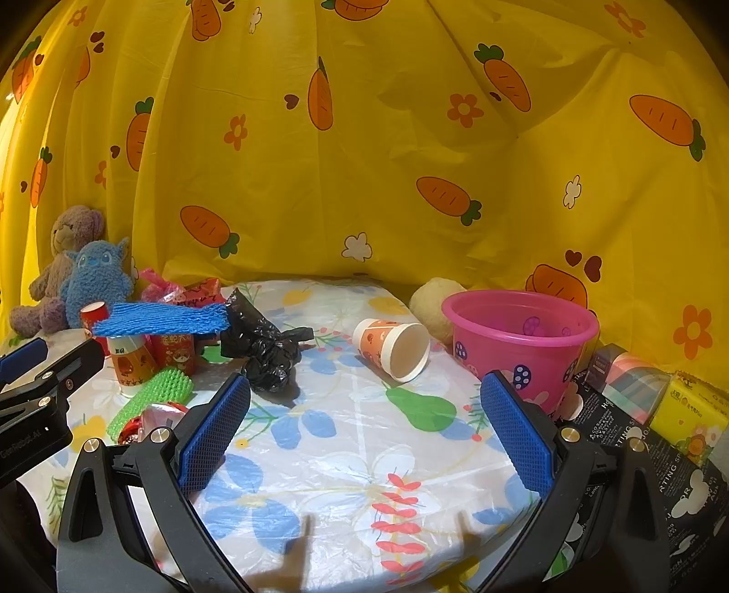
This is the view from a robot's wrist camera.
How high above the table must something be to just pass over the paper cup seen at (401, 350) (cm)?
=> Its top is 6.4 cm up.
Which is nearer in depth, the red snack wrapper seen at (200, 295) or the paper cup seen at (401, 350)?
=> It's the paper cup.
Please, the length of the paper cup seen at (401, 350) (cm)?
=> I'd put the paper cup seen at (401, 350) at 9.1 cm.
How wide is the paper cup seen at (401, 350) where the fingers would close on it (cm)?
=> That'd be about 6.1 cm.
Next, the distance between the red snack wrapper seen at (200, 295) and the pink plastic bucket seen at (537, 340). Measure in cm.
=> Just about 45.9 cm.
